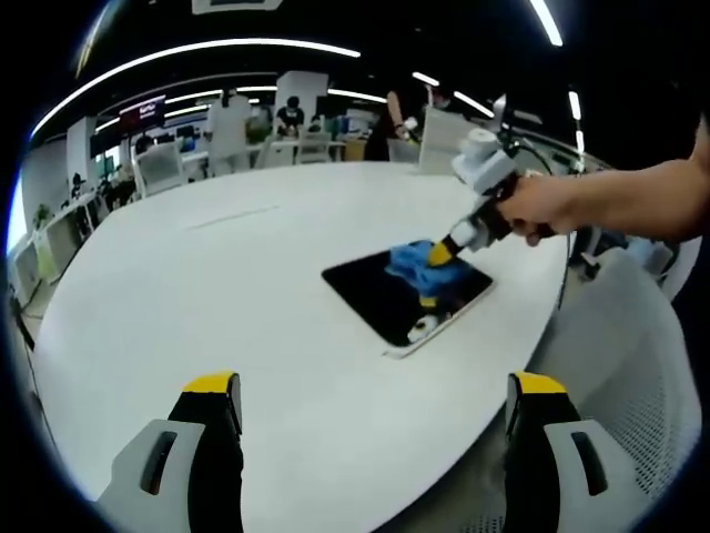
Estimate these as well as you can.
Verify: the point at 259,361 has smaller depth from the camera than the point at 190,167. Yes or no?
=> yes
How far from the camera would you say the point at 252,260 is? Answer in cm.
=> About 33.4 cm from the camera.
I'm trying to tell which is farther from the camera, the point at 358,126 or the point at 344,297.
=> The point at 358,126, I'd say.
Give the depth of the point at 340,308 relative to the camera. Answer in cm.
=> Somewhere near 27.2 cm.
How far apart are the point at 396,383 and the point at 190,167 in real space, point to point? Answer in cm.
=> It comes to 279.5 cm.
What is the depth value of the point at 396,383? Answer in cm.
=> The point at 396,383 sits about 19.5 cm away.
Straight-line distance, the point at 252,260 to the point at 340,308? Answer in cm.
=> About 16.9 cm apart.
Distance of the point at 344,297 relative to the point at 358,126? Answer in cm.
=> approx 589.2 cm
